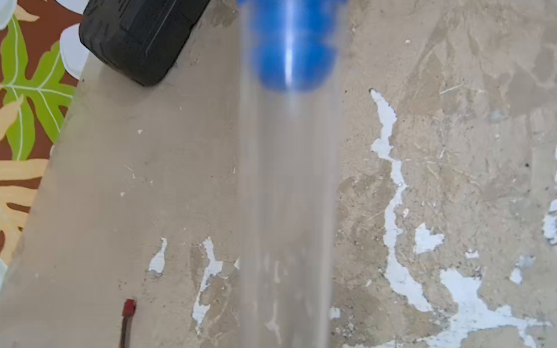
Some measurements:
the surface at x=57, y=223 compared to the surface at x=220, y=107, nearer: The surface at x=220, y=107.
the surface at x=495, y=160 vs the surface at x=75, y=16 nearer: The surface at x=495, y=160.
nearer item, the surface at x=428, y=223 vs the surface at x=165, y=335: The surface at x=428, y=223.
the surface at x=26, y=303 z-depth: 43.9 centimeters.
